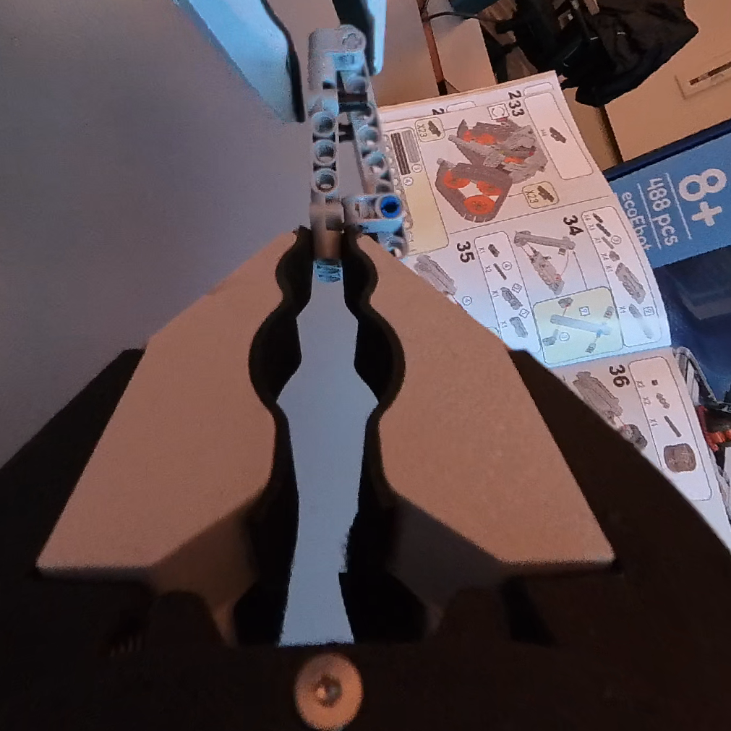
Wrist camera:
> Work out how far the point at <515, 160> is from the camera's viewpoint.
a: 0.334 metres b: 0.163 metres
a: 0.334 metres
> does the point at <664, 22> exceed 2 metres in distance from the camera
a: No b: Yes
b: Yes
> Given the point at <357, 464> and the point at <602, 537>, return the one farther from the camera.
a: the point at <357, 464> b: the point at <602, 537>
a: the point at <357, 464>
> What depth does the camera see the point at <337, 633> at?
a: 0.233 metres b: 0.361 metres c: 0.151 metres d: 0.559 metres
a: 0.233 metres
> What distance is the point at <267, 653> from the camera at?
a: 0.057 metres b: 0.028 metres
a: 0.057 metres
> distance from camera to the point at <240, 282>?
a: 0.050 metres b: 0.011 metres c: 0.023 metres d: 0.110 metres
d: 0.110 metres
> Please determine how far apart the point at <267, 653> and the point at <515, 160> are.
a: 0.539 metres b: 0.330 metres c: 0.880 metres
b: 0.330 metres
